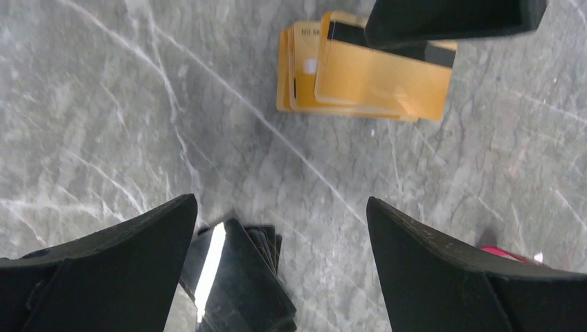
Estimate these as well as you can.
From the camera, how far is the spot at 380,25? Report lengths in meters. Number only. 0.151
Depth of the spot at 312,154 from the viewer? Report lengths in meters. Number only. 0.212
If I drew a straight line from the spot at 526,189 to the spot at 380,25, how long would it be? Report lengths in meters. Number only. 0.191
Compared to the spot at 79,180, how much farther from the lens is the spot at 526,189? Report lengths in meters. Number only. 0.044
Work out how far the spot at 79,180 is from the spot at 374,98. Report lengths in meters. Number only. 0.201
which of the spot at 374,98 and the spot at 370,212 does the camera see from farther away spot at 374,98
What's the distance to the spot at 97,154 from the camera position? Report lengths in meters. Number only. 0.194
